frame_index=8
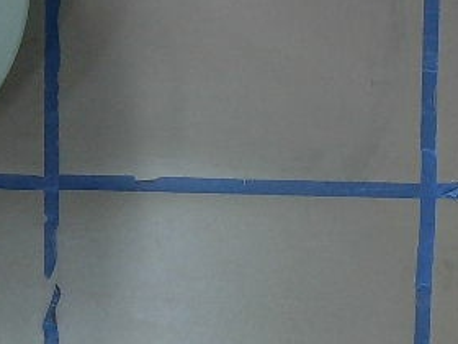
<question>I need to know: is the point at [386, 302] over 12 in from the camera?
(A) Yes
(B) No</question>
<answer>A</answer>
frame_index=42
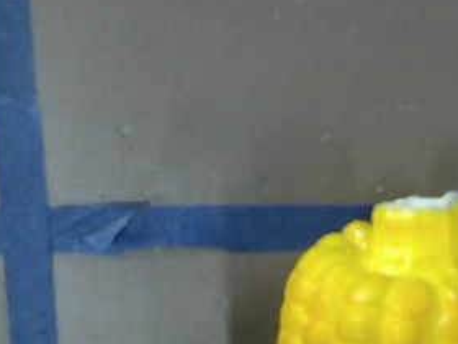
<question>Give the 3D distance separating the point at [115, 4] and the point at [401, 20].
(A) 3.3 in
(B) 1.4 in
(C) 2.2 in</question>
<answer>C</answer>
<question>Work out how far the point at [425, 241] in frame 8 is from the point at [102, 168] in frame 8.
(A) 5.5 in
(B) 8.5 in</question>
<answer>B</answer>
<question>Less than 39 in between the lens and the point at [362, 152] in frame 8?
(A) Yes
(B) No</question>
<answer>A</answer>
